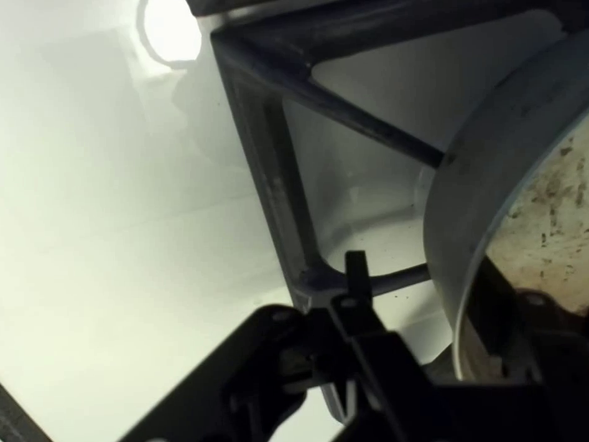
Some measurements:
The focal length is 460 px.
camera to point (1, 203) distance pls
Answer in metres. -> Point (1, 203) sits about 0.188m away.
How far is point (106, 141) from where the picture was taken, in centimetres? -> 18.0cm, roughly.
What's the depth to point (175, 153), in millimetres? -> It's about 186mm away.
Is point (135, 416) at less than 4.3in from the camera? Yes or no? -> No.
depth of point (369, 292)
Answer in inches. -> Close to 5.3in.
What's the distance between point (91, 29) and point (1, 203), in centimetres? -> I get 7.8cm.
